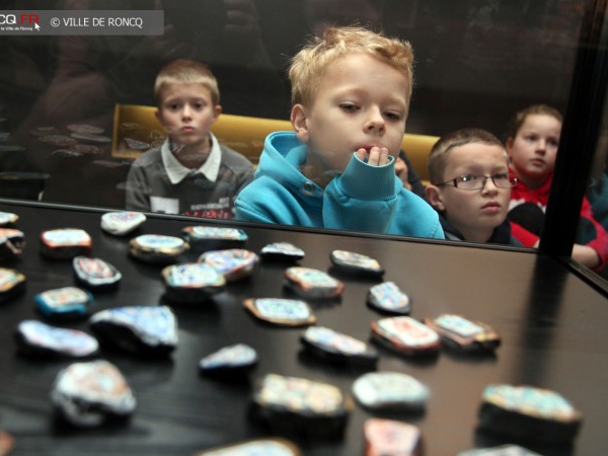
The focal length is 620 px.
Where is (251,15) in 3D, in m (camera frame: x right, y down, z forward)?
(-0.10, -0.40, 1.16)

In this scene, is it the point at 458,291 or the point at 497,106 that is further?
the point at 497,106

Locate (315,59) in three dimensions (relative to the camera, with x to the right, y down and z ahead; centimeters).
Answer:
(2, -31, 115)

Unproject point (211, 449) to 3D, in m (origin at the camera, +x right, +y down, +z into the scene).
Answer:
(-0.07, 0.16, 0.45)

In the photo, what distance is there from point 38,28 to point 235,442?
3.39 feet

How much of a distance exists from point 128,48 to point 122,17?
58 mm

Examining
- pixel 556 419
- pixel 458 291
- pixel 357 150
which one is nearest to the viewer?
pixel 556 419

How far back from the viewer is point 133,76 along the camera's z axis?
48.9 inches

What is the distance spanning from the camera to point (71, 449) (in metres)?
0.44

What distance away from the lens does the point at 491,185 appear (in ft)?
4.25

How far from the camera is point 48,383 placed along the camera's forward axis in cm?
51

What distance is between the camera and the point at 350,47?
3.72 ft

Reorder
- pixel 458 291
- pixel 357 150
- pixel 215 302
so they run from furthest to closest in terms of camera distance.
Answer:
pixel 357 150 → pixel 458 291 → pixel 215 302

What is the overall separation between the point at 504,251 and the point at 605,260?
0.61ft

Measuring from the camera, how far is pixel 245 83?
3.99 feet

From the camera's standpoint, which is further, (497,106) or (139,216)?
(497,106)

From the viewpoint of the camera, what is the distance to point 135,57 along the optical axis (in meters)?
1.22

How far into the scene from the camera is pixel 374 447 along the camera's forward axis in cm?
46

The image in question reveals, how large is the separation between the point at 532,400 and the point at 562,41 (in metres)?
0.86

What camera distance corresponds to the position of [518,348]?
27.1 inches

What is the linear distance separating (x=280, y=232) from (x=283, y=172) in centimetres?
20

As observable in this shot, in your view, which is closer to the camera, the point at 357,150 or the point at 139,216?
the point at 139,216

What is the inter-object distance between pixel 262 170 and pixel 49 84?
1.64 feet
